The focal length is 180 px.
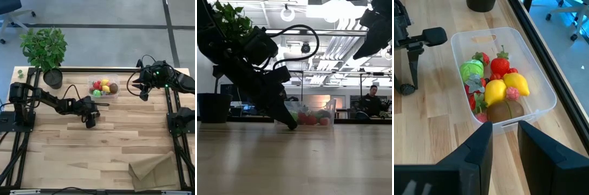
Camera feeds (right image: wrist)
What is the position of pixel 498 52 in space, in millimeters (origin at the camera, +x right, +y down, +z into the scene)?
(17, -104, 405)

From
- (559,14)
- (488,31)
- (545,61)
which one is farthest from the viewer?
(559,14)

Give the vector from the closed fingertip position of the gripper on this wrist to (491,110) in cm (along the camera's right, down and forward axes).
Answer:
(-1.0, 0.3, 19.3)

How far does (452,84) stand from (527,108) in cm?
16.0

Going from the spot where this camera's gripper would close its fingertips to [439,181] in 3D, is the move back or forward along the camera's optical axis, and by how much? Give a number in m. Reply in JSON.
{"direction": "back", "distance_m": 0.073}

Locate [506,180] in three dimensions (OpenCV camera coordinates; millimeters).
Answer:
(24, 134, 282)

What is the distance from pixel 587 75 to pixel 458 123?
1.612 meters

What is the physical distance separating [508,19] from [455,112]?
0.325 metres

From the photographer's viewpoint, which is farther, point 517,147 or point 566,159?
point 517,147

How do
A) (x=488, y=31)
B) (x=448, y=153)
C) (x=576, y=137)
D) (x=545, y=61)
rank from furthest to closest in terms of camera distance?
(x=545, y=61) → (x=488, y=31) → (x=576, y=137) → (x=448, y=153)

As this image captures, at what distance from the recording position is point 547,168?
0.063 meters

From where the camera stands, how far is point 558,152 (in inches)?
2.58

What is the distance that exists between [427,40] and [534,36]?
0.272 metres

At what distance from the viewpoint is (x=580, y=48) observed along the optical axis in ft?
5.868

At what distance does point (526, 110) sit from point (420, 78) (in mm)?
226

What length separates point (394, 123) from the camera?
306mm

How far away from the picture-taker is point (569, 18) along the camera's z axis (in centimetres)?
204.4

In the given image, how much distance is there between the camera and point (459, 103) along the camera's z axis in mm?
342

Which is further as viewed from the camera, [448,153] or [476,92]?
[476,92]

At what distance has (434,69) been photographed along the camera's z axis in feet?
1.241

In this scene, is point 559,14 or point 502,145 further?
point 559,14

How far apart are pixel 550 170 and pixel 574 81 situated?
1.654m

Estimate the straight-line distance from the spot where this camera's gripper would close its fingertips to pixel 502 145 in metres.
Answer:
0.213

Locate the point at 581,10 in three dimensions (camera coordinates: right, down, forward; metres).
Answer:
(0.954, -0.921, 1.858)

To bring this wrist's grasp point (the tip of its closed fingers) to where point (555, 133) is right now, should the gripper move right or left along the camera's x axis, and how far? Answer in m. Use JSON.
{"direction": "right", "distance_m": 0.112}

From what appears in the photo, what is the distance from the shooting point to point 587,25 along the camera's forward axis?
2.016 m

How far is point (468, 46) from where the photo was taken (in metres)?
0.394
